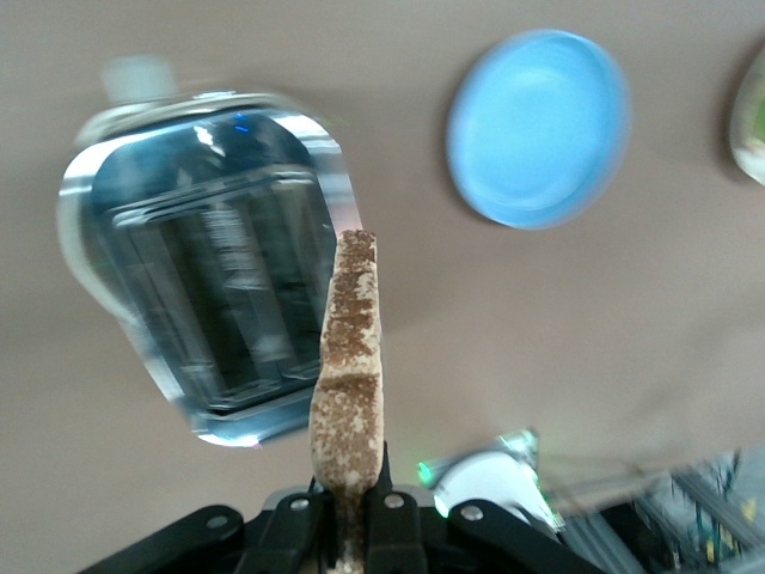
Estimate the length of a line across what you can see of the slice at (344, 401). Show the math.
Real size ≈ 1.9 cm
Endpoints: (312, 401), (383, 401)
Size in the image = 383 - 312 = 71 px
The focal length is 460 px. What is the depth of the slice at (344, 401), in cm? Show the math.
Depth = focal length · real size / size in the image = 460 · 1.9 / 71 = 12.3 cm
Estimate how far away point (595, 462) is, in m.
0.815
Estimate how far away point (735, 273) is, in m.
0.701
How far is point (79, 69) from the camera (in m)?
0.370
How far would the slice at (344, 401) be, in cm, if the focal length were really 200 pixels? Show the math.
Depth = focal length · real size / size in the image = 200 · 1.9 / 71 = 5.4 cm
